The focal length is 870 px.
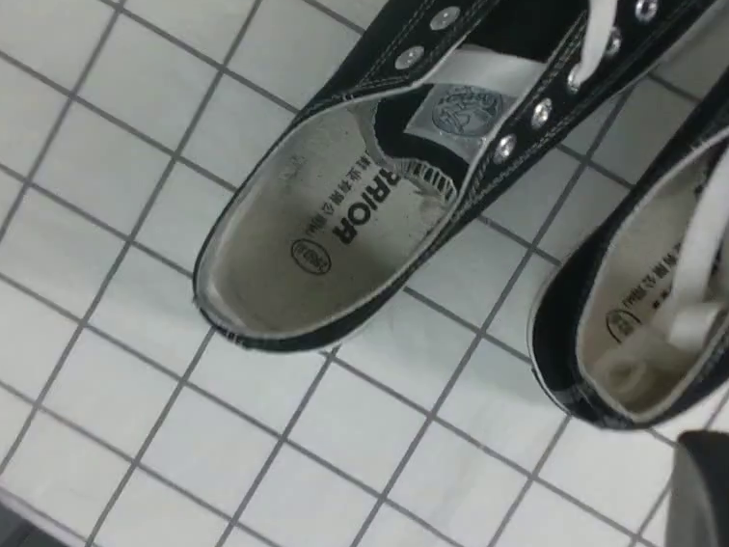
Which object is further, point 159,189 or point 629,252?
point 159,189

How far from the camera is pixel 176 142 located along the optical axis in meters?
0.354

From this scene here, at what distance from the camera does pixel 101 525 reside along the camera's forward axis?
36.4 centimetres

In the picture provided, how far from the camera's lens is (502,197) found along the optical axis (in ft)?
1.113

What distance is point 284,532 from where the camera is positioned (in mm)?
354

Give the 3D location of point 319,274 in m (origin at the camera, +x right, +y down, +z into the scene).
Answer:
(-0.016, 0.000, 0.319)

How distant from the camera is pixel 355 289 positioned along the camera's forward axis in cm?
31.6

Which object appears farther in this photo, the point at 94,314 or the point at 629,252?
the point at 94,314

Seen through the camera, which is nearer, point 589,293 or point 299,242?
point 589,293

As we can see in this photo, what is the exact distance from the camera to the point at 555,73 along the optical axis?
25.2 cm

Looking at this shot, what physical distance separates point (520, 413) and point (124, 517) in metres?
0.168

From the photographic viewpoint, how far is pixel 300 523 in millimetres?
353

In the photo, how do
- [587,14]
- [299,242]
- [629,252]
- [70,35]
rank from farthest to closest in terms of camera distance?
[70,35], [299,242], [629,252], [587,14]

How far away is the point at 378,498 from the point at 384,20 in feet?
0.605

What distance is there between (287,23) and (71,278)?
0.135 metres

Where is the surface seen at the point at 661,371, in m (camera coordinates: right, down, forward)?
(0.094, 0.031, 0.275)

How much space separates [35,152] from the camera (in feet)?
1.186

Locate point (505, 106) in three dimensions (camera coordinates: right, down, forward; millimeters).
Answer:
(40, -48, 250)

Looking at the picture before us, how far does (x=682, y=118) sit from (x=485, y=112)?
4.60 inches

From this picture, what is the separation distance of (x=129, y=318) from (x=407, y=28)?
17.3 cm

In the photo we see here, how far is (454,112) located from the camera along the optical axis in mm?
254

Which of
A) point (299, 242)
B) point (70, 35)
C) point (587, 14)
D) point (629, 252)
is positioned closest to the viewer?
point (587, 14)

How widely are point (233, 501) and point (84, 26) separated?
0.652 feet
